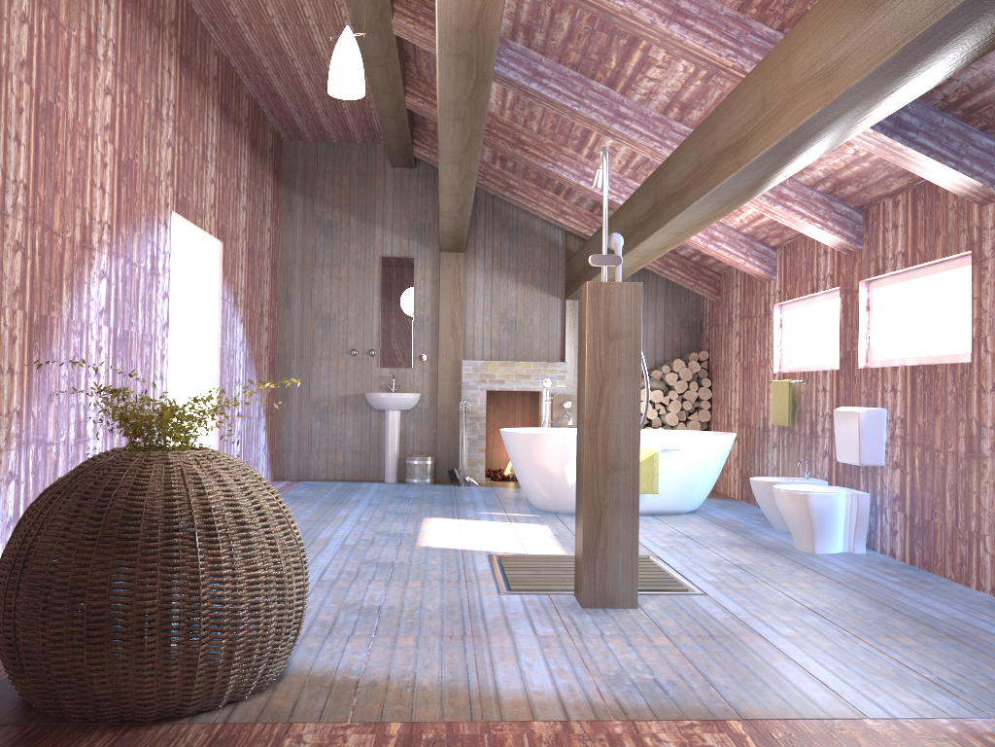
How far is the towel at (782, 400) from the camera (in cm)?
686.4
